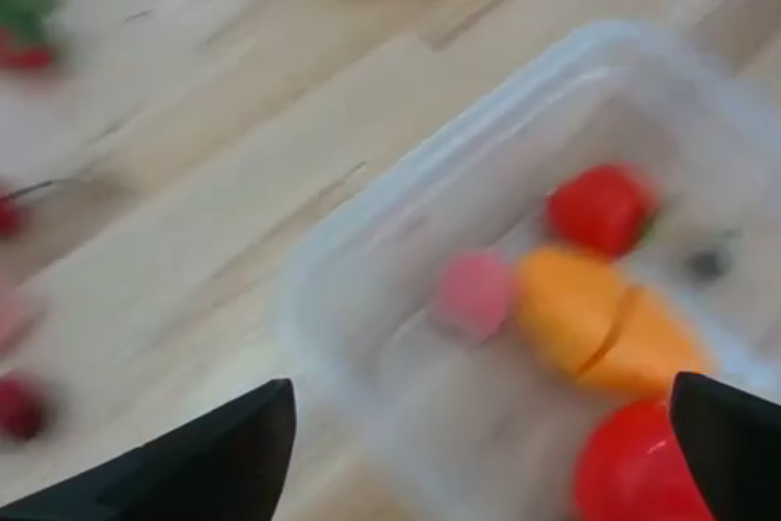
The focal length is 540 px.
**Question:** Would cropping away the left half of this picture keep the small red cherry at (x=12, y=399) in view?
**Answer:** no

**Question:** Assuming the lens faces south, is the small red cherry at (x=12, y=399) east or west of the glossy red toy fruit at (x=646, y=518)?
**Answer:** east

**Question:** Which of left or right would make the claim 'the glossy red toy fruit at (x=646, y=518) isn't on the gripper's ___' the truth, judging by the camera view?
**Answer:** left

**Question:** Scanning upward from the bottom edge of the image, which of the small red cherry at (x=12, y=399) or the glossy red toy fruit at (x=646, y=518) do you hit first?
**Answer:** the glossy red toy fruit

